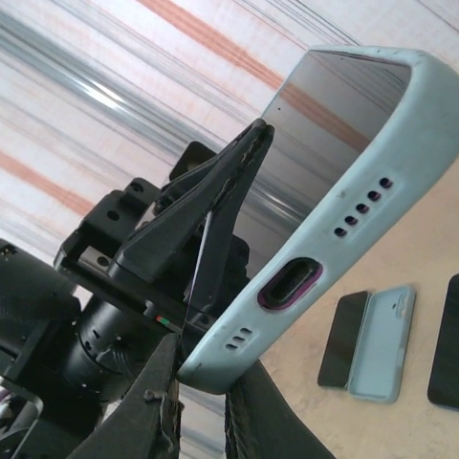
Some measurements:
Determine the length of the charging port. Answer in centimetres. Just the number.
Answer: 1.2
